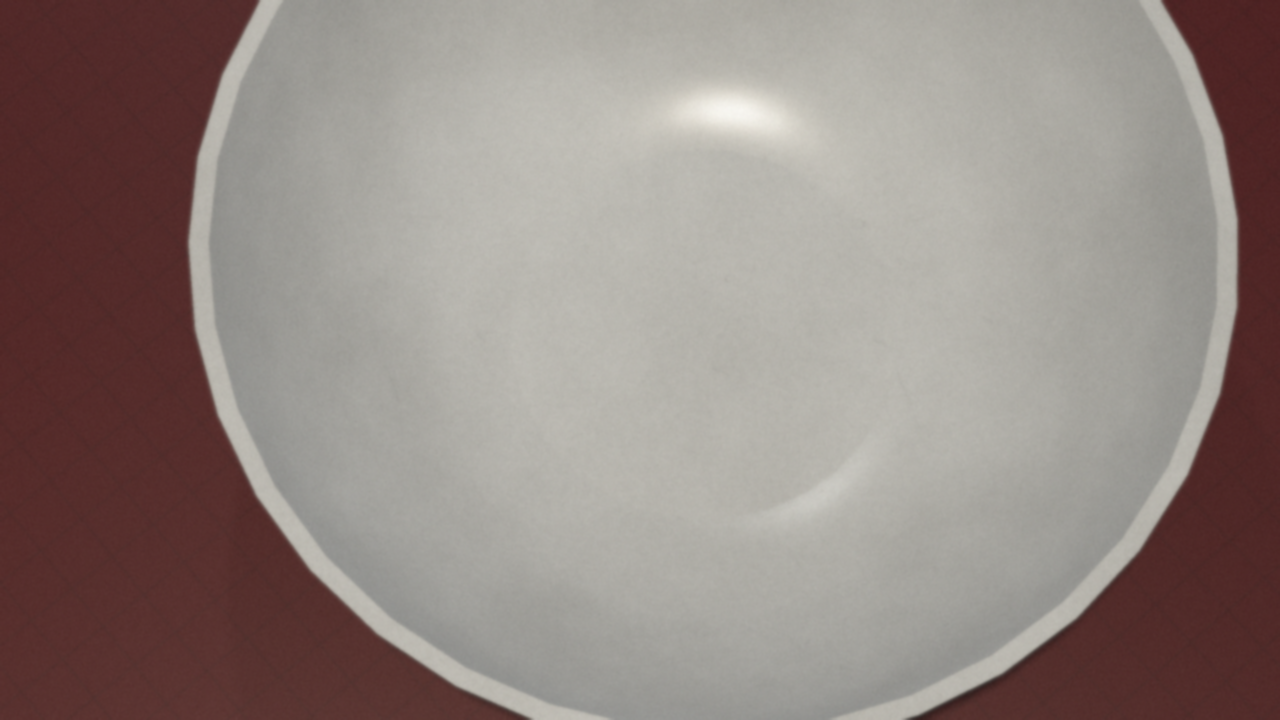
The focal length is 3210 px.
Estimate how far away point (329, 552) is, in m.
0.48
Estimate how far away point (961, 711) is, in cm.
52.5
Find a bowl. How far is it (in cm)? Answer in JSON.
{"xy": [714, 332], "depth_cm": 53.9}
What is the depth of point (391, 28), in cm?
52.5
